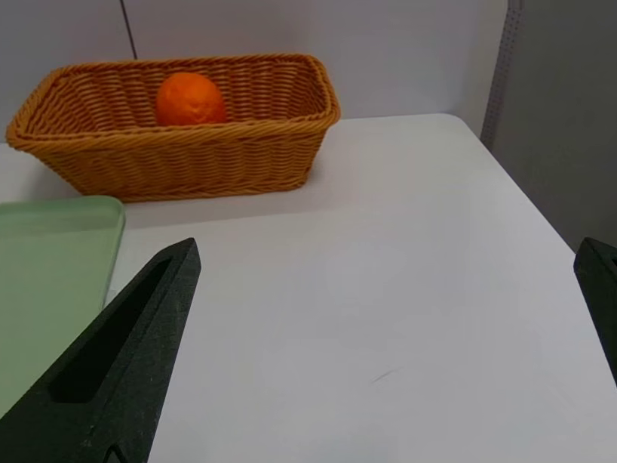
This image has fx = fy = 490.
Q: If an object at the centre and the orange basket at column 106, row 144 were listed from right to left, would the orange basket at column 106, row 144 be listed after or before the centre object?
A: after
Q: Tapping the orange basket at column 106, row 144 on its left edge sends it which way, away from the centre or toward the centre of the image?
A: toward the centre
